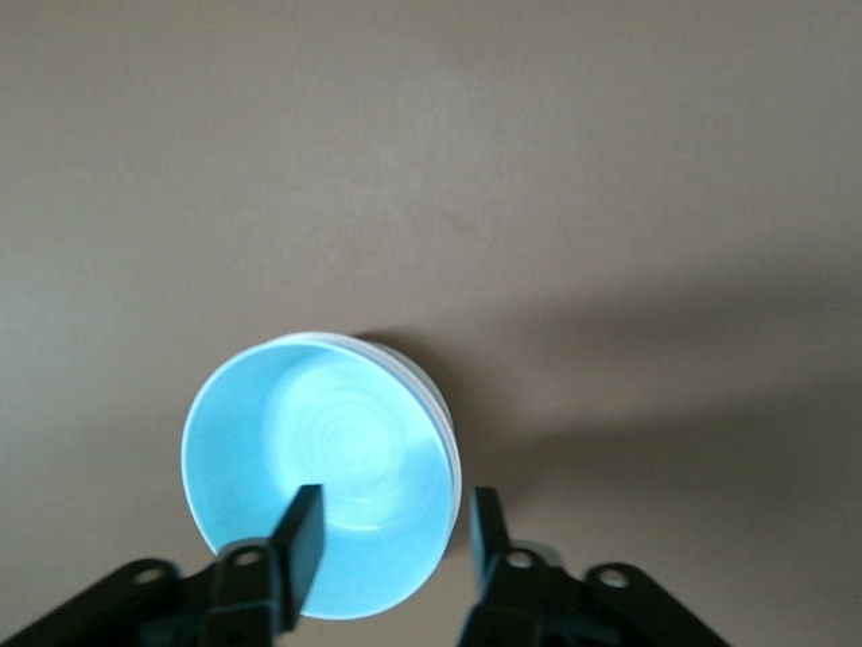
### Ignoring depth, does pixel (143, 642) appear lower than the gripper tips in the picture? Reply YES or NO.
YES

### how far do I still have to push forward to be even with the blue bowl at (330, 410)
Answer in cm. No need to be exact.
9 cm

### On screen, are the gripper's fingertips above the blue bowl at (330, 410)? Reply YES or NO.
NO

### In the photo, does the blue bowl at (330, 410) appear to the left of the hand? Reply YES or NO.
YES

